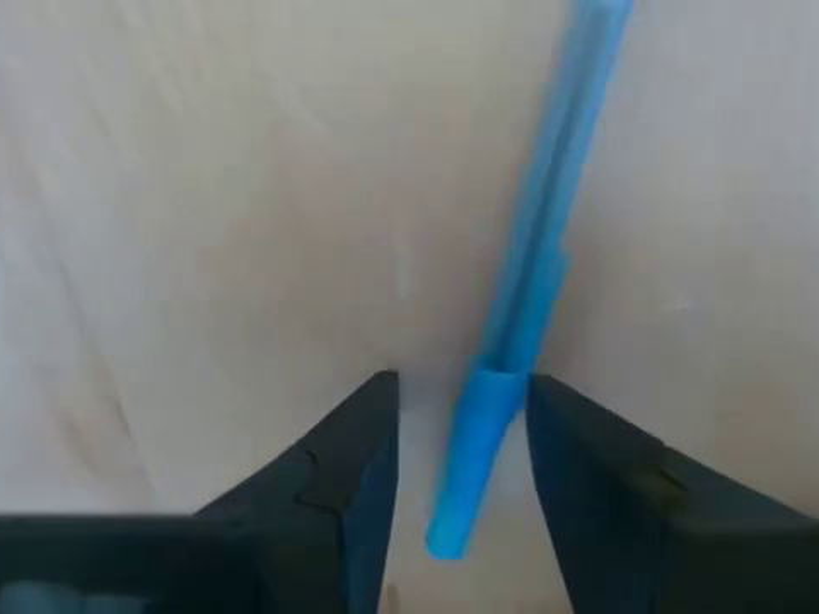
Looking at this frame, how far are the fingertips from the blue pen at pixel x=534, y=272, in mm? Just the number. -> 29
